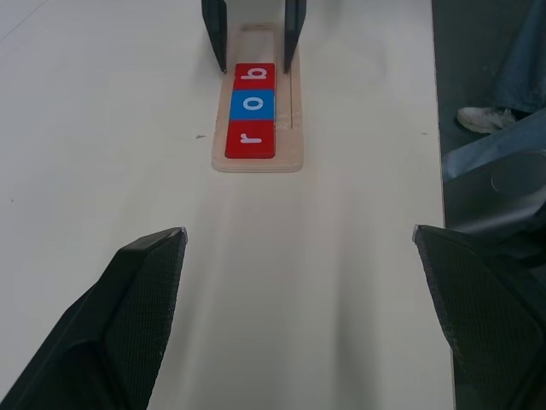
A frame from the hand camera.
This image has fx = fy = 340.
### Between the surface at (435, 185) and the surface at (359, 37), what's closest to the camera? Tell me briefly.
The surface at (435, 185) sits closer.

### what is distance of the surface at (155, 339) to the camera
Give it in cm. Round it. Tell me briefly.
Looks like 8 centimetres.

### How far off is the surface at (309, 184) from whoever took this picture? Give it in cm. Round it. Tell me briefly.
Its depth is about 21 centimetres.

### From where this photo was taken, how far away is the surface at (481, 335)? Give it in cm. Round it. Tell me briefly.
The depth is 7 centimetres.

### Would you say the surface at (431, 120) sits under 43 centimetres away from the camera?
Yes

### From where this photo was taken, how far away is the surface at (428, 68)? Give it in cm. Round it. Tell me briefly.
It's 27 centimetres away.

